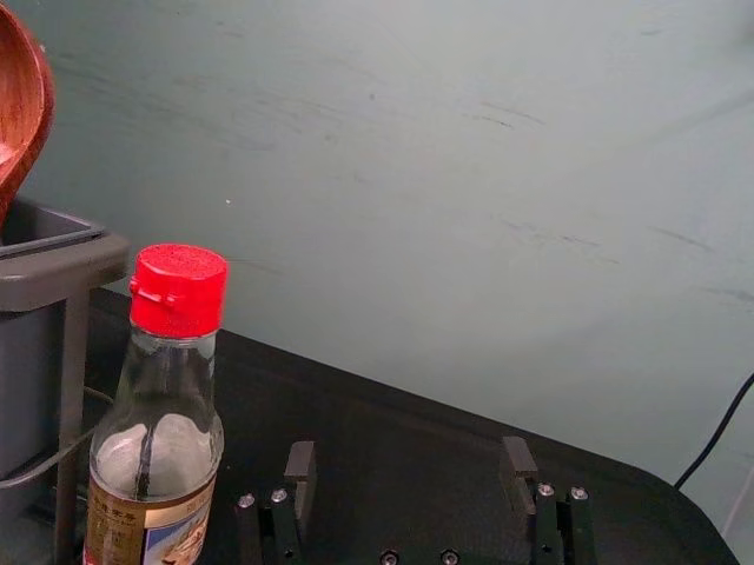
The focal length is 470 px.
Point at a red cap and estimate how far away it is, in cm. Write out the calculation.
Location: (179, 281)
Endpoints: (130, 284), (223, 297)
Size in pixels = √((223 - 130)² + (297 - 284)²) = 94 px
True size ≈ 2.9 cm
Depth = focal length × true size / size in pixels = 470 × 2.9 / 94 = 14.5 cm
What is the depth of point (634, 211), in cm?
63.0
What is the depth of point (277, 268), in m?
0.742
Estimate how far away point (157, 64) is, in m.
0.666
